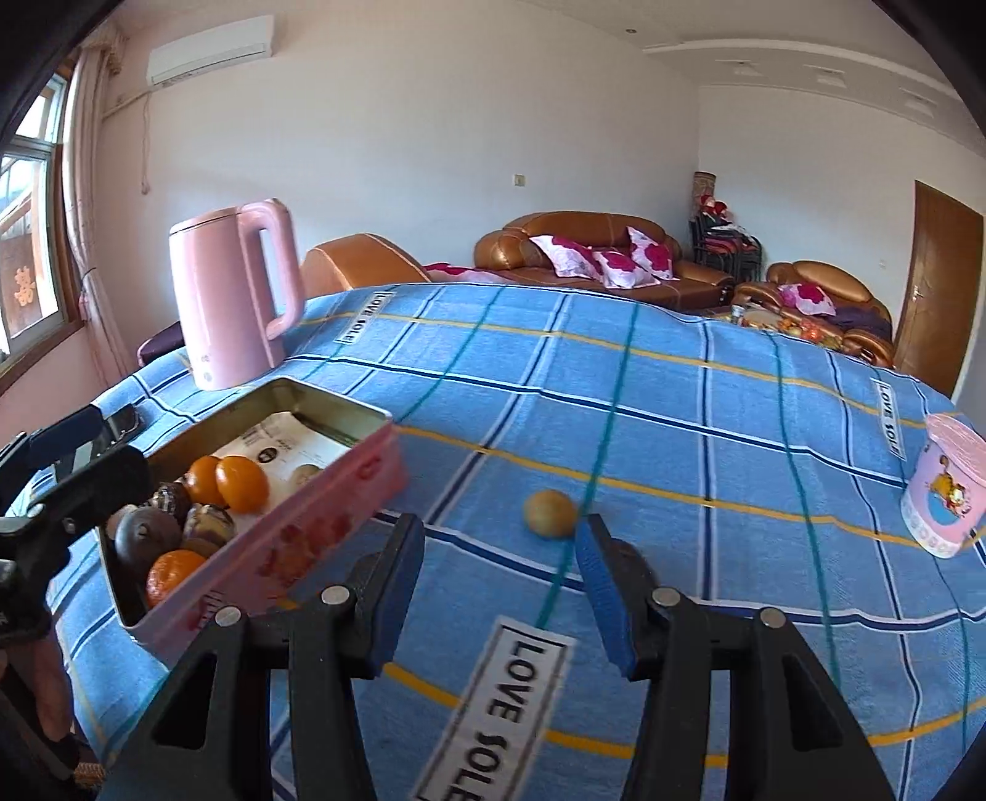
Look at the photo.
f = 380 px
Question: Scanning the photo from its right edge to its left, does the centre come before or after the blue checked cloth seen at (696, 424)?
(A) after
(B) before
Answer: A

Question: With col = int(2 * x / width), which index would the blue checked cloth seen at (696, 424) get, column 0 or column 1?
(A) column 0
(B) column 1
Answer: B

